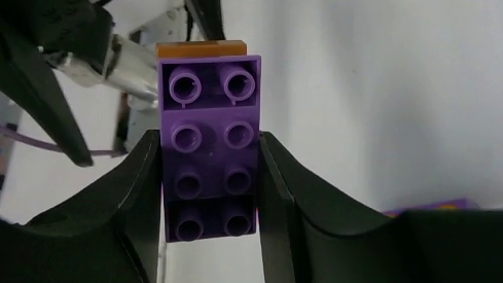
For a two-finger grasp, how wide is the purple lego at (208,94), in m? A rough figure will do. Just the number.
0.03
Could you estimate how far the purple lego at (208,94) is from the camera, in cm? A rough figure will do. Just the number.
13
